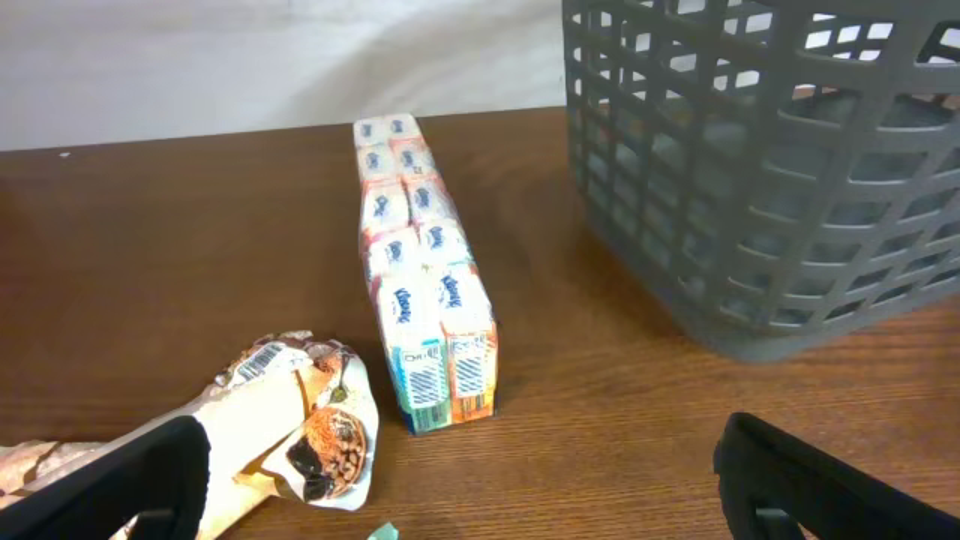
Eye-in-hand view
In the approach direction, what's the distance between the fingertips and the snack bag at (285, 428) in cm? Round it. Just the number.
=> 11
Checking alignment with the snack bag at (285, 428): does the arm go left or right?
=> left
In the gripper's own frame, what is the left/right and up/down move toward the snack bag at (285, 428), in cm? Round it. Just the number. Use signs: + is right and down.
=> (-9, 10)
